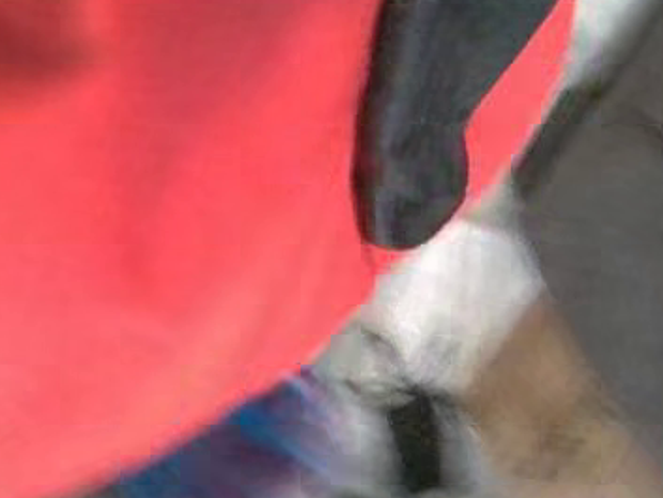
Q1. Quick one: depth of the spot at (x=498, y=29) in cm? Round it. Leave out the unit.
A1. 7

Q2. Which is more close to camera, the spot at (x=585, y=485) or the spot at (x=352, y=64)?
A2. spot at (x=352, y=64)

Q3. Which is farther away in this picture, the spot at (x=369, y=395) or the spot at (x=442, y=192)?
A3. spot at (x=369, y=395)

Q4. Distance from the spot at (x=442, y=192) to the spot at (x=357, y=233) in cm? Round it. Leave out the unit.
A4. 1

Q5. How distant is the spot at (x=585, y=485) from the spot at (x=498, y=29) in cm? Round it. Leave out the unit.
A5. 95

